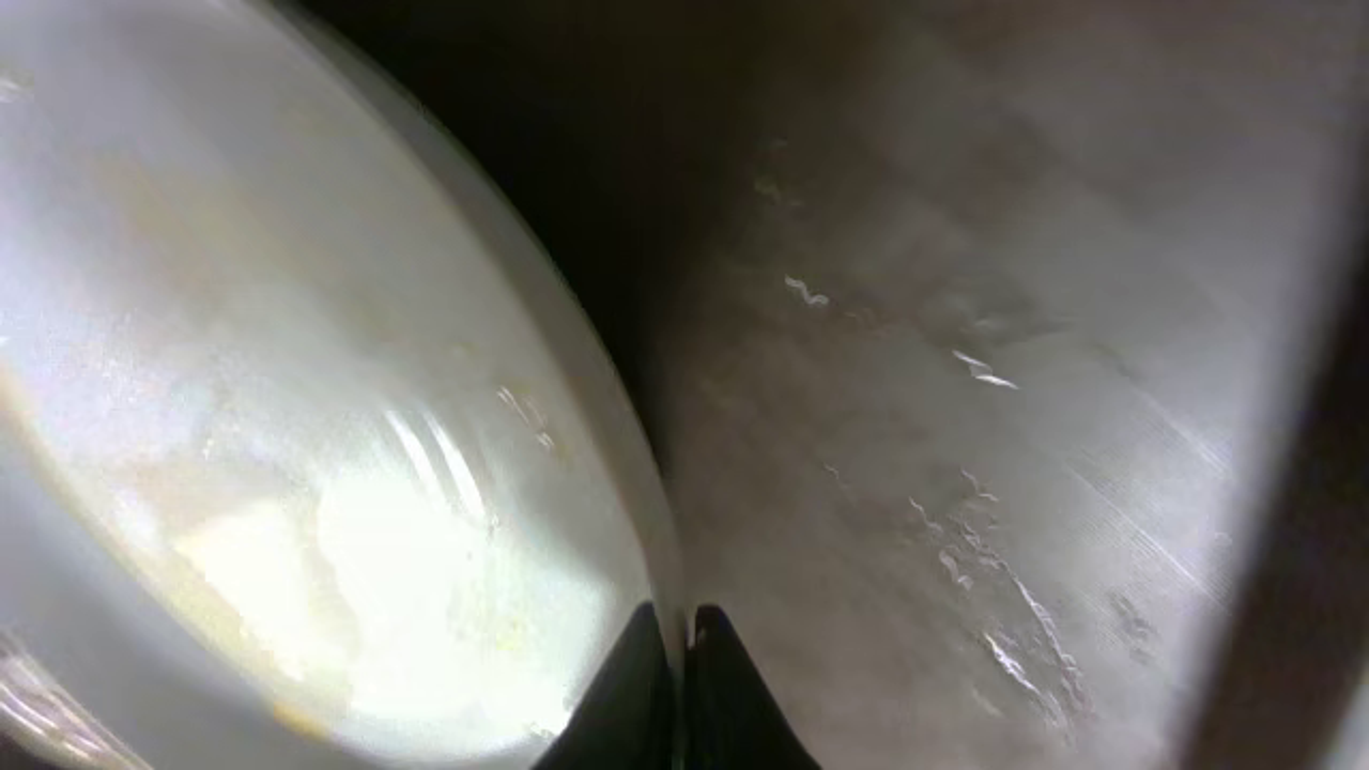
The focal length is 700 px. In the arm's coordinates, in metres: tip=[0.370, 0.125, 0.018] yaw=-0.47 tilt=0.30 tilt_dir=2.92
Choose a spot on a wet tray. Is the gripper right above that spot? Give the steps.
Wet tray: pixel (1006, 428)
Where the gripper would land: (718, 530)
Error right in the picture ~ 0.039 m
Error up in the picture ~ 0.027 m
Picture right, in the arm's axes = (cos(yaw), sin(yaw)) = (cos(-0.47), sin(-0.47)) = (0.892, -0.453)
Picture up, in the arm's axes = (-sin(yaw), cos(yaw)) = (0.453, 0.892)
Move = error right * picture right + error up * picture up = 0.039 * (0.892, -0.453) + 0.027 * (0.453, 0.892) = (0.047, 0.006) m
Target = tip + move = (0.370, 0.125) + (0.047, 0.006) = (0.417, 0.131) m
Length of the move = sqrt(0.047**2 + 0.006**2) = 0.047 m
Lined up (within 0.02 m)? 0.047 >= 0.02, so no
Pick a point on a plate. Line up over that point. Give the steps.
Plate: pixel (279, 407)
Where the gripper would land: (718, 530)
Error right in the picture ~ -0.074 m
Error up in the picture ~ 0.016 m
Picture right, in the arm's axes = (cos(yaw), sin(yaw)) = (cos(-0.47), sin(-0.47)) = (0.892, -0.453)
Picture up, in the arm's axes = (-sin(yaw), cos(yaw)) = (0.453, 0.892)
Move = error right * picture right + error up * picture up = -0.074 * (0.892, -0.453) + 0.016 * (0.453, 0.892) = (-0.059, 0.048) m
Target = tip + move = (0.370, 0.125) + (-0.059, 0.048) = (0.311, 0.173) m
Length of the move = sqrt((-0.059)**2 + 0.048**2) = 0.076 m
Lined up to begin with (within 0.02 m)? 0.076 >= 0.02, so no
